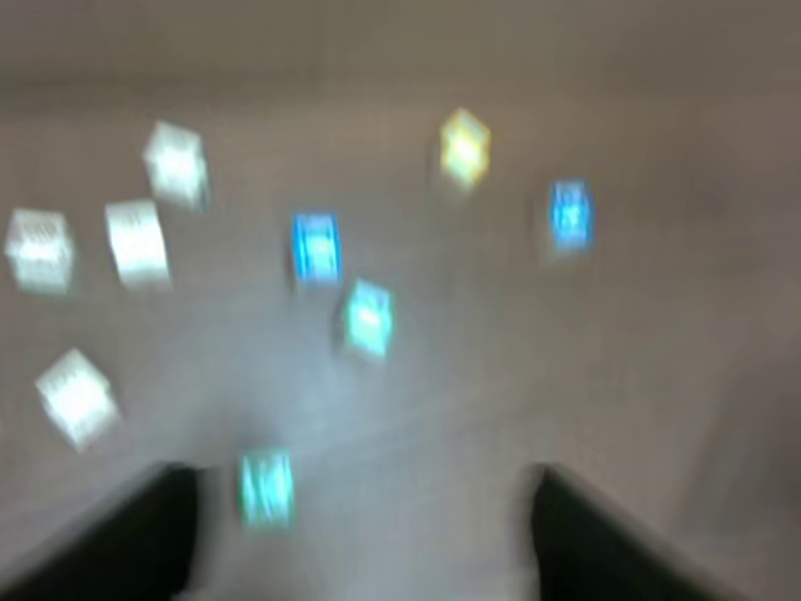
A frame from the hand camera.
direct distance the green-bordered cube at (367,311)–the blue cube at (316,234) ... 2in
